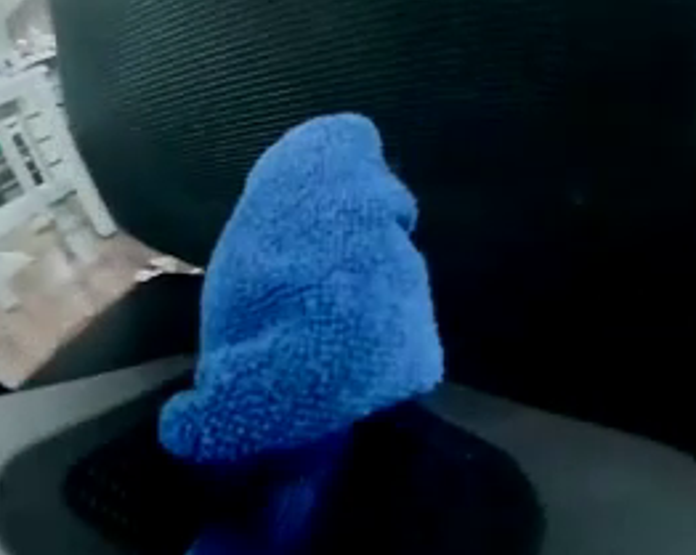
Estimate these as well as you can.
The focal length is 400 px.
Operator: From the camera, how far is the spot at pixel (147, 195)?
Robot: ~26.1 centimeters
Operator: Going by depth from the camera, is the spot at pixel (83, 83) the nearer one relative to the spot at pixel (272, 349)? (yes/no)
Robot: No
Operator: Say which is more distant from the camera: the spot at pixel (70, 460) or the spot at pixel (301, 521).
Robot: The spot at pixel (301, 521)
Operator: Using depth, how far is the spot at pixel (155, 17) from the spot at pixel (70, 460)?
Robot: ~21.9 centimeters
Operator: At what distance from the camera does the spot at pixel (354, 211) appear?
Robot: ~8.9 centimeters
Operator: What depth would a depth sensor at the camera report for the spot at pixel (155, 17)?
Robot: ~17.4 centimeters
